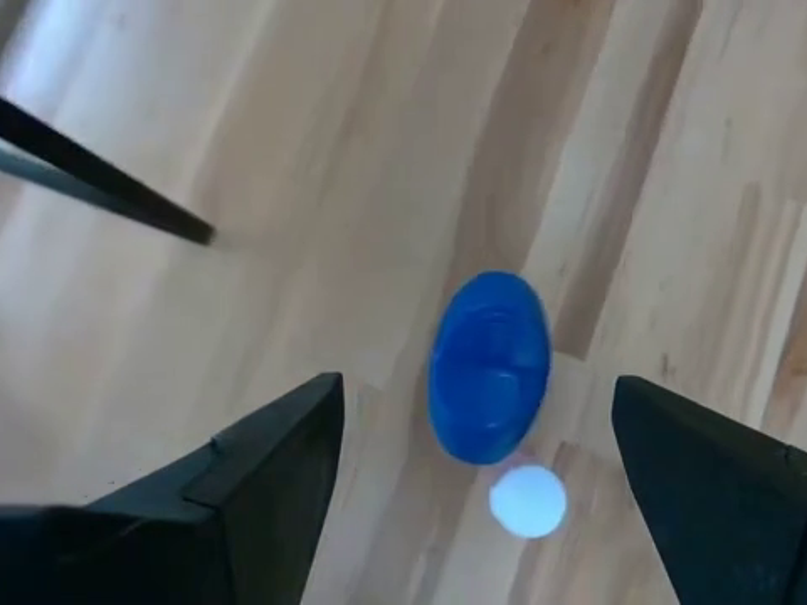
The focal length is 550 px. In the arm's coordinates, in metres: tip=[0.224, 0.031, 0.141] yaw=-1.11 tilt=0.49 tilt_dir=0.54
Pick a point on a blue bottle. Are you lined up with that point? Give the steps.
Blue bottle: pixel (490, 367)
Where the gripper would land: (481, 395)
Error right in the picture ≈ 0.003 m
Error up in the picture ≈ 0.010 m
Picture right, in the arm's axes = (cos(yaw), sin(yaw)) = (cos(-1.11), sin(-1.11)) = (0.445, -0.896)
Picture up, in the arm's axes = (-sin(yaw), cos(yaw)) = (0.896, 0.445)
Move = error right · picture right + error up · picture up = 0.003 · (0.445, -0.896) + 0.010 · (0.896, 0.445) = (0.010, 0.002) m
Goal = tip + move = (0.224, 0.031) + (0.010, 0.002) = (0.234, 0.033) m
Distance to move = √(0.010² + 0.002²) = 0.010 m
Lined up (within 0.02 m)? 0.010 < 0.02, so yes
